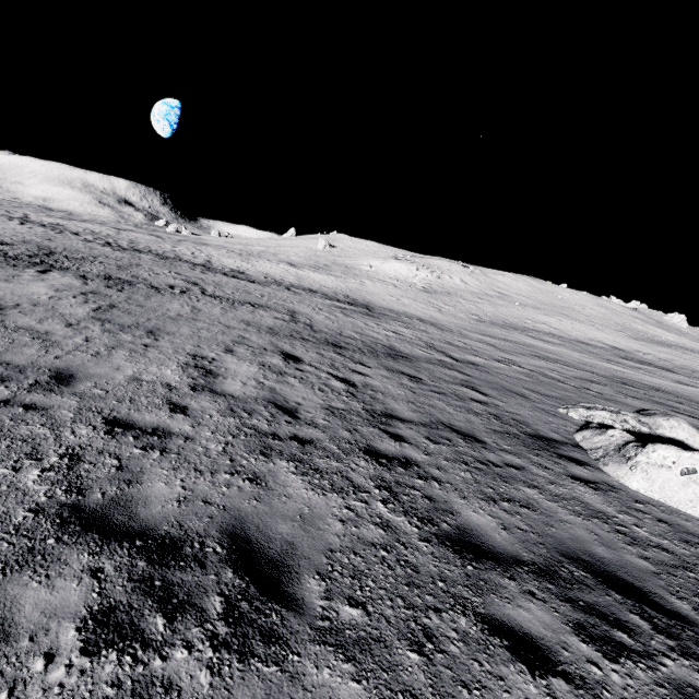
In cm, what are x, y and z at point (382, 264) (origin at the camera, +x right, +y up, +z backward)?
(545, 1385, -5719)

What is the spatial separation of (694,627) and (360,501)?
364cm

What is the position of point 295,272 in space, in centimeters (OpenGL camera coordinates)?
(-687, 978, -4441)

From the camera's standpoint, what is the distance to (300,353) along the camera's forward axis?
11781mm

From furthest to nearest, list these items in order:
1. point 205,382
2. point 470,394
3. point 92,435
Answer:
point 470,394, point 205,382, point 92,435

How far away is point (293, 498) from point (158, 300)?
13.5m

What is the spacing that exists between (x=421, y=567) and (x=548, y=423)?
8.08m

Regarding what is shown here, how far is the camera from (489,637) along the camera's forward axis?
9.89 feet

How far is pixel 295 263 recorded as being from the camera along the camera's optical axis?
52.2m

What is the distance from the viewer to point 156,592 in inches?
112

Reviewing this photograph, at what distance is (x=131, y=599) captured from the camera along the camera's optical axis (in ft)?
9.05

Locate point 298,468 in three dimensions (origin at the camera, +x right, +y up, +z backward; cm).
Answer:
(-75, -175, -517)

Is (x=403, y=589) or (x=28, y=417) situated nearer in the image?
(x=403, y=589)

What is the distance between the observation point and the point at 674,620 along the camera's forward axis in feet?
11.9

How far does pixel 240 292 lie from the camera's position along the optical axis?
22.6 m

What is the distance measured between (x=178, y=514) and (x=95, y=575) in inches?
36.4

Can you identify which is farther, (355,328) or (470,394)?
(355,328)

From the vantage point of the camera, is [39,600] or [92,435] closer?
[39,600]

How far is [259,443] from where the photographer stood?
5637mm

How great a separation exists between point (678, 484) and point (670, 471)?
0.24 m

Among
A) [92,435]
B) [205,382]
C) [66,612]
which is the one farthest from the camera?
[205,382]

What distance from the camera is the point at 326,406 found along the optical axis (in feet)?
25.8

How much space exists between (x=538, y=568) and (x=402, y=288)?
44.5 m
